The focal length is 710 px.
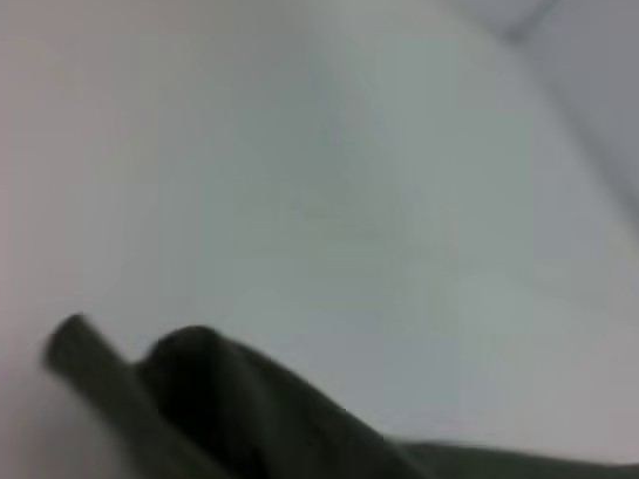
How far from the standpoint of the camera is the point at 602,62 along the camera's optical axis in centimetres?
110.3

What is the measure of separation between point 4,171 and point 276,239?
0.482 ft

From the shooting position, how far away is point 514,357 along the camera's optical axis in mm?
478

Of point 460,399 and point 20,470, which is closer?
point 20,470

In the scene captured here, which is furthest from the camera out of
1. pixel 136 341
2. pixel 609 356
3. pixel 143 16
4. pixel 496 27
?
pixel 496 27

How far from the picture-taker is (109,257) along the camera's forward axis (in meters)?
0.313

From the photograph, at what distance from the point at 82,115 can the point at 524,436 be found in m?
0.305

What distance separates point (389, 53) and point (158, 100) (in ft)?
1.167

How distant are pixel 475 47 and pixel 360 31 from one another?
0.899 feet

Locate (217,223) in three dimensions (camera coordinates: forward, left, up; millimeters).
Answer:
(375, 54, 9)

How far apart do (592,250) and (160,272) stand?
0.519 m

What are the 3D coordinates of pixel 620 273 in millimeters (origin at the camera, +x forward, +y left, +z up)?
(724, -299, -34)

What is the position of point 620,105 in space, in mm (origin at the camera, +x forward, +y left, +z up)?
(1064, -438, 195)

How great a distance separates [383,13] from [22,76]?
19.97 inches

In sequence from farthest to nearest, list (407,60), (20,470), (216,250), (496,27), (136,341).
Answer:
(496,27), (407,60), (216,250), (136,341), (20,470)

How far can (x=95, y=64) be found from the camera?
39.9 cm

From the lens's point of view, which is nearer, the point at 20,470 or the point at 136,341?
the point at 20,470

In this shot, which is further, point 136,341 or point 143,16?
point 143,16

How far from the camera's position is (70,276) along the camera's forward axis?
0.292m

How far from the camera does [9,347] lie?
256 mm

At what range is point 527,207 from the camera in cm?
67.5

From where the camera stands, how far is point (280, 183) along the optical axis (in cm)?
43.9

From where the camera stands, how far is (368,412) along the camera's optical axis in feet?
1.151
